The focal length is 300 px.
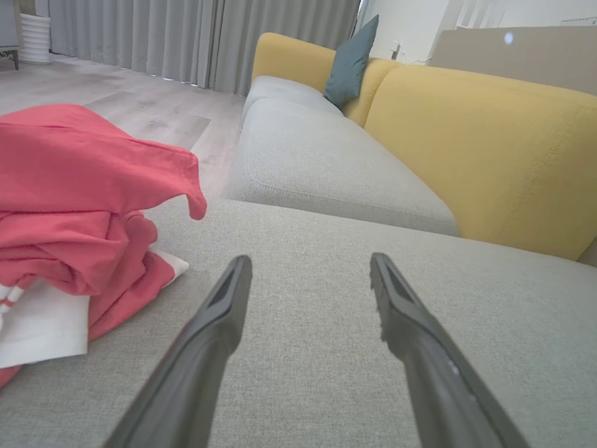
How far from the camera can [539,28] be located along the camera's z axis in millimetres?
1026

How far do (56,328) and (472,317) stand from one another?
37.0 cm

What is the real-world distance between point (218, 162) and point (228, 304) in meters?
1.62

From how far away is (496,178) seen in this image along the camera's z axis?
71.2cm

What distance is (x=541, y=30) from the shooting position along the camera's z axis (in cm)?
101.4

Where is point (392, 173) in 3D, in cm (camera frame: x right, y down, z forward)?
(26.0, -13.8, 83.6)

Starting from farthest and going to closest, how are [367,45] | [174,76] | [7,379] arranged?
[174,76], [367,45], [7,379]

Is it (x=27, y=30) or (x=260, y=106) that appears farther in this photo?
(x=27, y=30)

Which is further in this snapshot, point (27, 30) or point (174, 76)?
point (174, 76)

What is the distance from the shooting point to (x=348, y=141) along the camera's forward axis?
1.03 metres

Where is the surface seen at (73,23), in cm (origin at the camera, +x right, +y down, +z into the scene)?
(-227.8, -203.8, 310.9)

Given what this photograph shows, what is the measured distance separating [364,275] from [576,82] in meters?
1.04

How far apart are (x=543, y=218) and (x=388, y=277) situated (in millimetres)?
789

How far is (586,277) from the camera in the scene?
0.52 m

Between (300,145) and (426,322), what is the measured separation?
79.9 centimetres

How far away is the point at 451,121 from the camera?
0.92 m

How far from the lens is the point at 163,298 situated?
0.26 metres

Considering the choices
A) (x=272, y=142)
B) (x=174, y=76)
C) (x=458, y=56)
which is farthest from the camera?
(x=174, y=76)

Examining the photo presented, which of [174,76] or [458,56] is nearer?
[458,56]

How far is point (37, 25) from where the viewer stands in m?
2.45

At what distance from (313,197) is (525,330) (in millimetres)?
436

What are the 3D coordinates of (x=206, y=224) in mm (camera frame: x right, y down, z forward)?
(-112, 1, 378)

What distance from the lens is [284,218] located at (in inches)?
17.44
